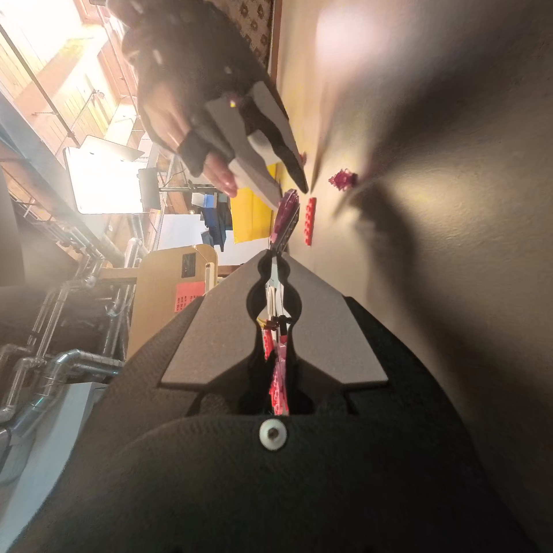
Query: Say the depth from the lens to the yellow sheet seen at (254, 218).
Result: 0.594 metres
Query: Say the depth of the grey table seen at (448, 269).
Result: 0.076 metres
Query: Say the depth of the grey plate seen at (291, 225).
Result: 0.150 metres
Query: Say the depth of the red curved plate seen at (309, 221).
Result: 0.231 metres
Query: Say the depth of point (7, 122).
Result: 1.852 metres
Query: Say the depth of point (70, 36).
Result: 3.709 metres
